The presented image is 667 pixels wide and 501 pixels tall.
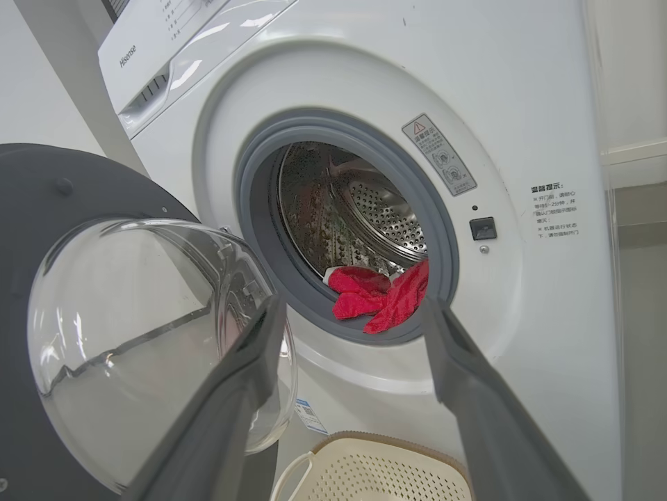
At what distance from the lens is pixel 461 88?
24.1cm

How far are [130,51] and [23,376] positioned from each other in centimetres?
42.1

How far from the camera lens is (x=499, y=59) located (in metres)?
0.22

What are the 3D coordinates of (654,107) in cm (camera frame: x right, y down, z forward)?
(71.9, -32.1, 70.8)

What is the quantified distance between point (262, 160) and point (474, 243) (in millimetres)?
259

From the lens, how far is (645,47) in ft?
2.19

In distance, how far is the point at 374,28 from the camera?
25.5 centimetres

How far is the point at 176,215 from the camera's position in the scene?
38.7 cm

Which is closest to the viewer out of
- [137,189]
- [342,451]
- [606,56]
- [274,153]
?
[137,189]

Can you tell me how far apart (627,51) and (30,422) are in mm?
1095

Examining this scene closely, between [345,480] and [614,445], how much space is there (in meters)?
0.39

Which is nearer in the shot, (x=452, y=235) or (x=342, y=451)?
(x=452, y=235)

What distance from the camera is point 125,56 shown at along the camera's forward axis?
0.45 meters

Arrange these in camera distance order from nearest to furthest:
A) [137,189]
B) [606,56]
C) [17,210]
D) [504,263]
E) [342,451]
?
[17,210] → [504,263] → [137,189] → [342,451] → [606,56]

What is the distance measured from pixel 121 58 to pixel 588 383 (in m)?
0.67

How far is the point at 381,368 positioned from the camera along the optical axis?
1.627 feet

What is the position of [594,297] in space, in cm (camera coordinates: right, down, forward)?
(20.9, 3.8, 26.1)

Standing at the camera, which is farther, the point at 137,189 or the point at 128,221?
the point at 137,189

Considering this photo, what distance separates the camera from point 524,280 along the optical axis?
0.29m

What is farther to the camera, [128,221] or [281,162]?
[281,162]

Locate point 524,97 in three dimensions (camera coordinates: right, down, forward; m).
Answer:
(0.130, -0.103, 0.222)

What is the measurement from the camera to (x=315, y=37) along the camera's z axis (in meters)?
0.28

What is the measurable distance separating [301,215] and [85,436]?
1.588ft
